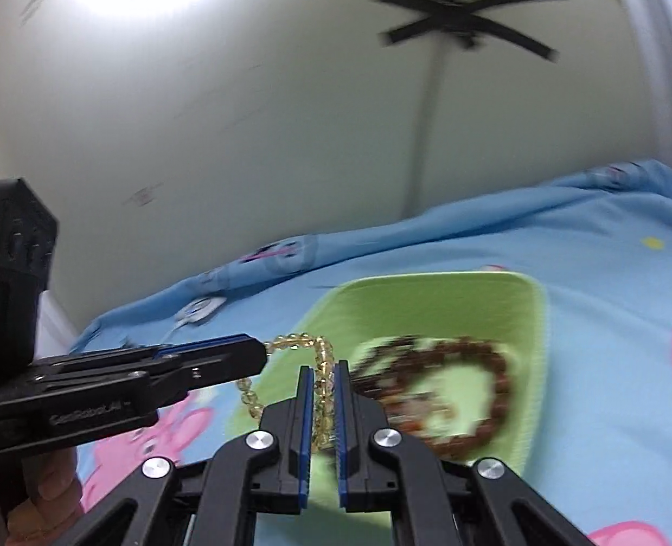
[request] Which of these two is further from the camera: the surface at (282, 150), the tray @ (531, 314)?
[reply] the surface at (282, 150)
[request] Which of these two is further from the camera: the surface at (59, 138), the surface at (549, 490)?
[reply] the surface at (59, 138)
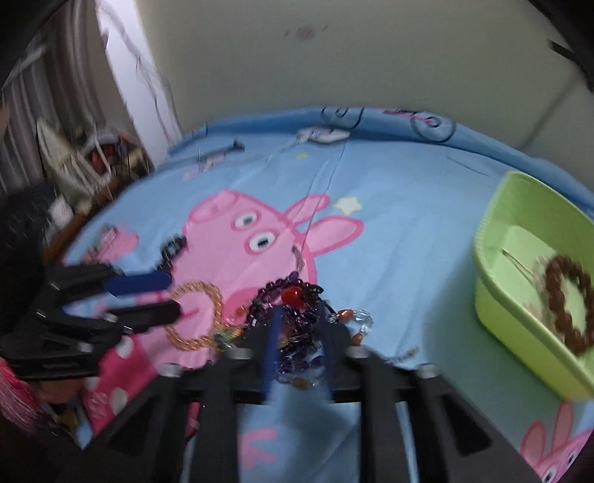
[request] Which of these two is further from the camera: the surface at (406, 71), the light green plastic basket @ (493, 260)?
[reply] the surface at (406, 71)
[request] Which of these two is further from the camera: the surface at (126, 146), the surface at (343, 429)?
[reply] the surface at (126, 146)
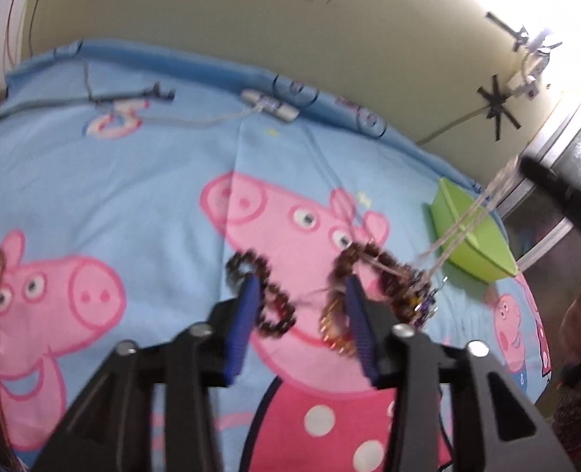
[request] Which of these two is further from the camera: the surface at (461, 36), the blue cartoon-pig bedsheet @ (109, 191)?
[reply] the surface at (461, 36)
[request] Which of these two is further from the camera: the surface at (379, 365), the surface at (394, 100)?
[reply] the surface at (394, 100)
